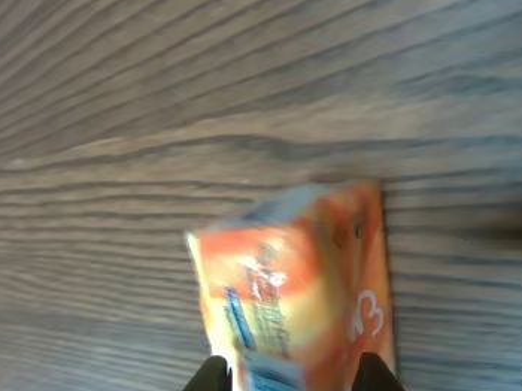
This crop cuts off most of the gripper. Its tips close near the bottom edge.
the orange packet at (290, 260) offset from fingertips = 0.2 centimetres to the right, then 2.7 centimetres up, then 0.2 centimetres forward
